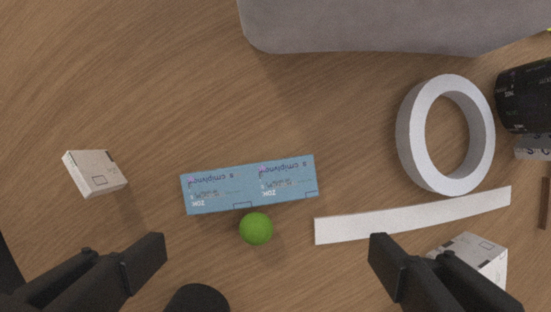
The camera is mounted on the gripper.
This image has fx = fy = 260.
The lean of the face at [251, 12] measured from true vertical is 0°.
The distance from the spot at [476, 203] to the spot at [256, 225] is 8.6 in.
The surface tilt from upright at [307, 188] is 90°.
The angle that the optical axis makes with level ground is 87°.
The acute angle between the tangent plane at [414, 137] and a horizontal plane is 0°.
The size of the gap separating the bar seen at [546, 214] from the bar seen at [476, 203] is 3.4 in.
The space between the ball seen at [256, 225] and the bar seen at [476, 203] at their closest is 1.3 in.
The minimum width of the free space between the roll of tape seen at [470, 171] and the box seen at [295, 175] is 3.0 in.
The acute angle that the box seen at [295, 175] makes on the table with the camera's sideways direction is 9°.
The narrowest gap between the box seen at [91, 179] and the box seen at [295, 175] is 2.1 in.
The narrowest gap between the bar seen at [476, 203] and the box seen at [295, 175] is 0.8 in.
